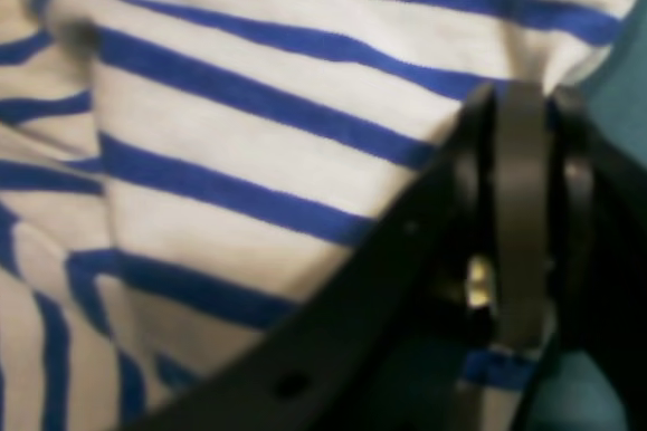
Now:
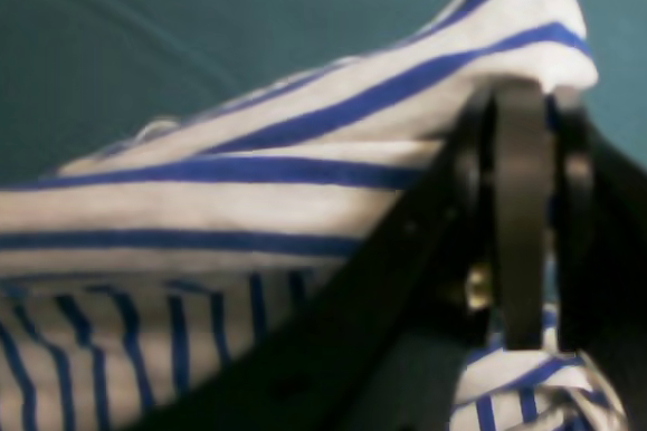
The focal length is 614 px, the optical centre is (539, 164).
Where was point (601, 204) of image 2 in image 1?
on the gripper
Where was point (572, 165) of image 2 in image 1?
on the gripper
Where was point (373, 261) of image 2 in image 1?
on the gripper
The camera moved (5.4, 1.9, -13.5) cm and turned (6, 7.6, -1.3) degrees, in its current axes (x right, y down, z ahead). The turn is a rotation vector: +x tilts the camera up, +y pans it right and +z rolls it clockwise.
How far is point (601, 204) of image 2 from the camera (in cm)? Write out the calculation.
In image 1: it moves with the camera, so can't triangulate
Depth by eye ≈ 9.2 cm
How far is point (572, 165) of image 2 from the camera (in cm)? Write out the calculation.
In image 1: it moves with the camera, so can't triangulate
Depth by eye ≈ 9.3 cm
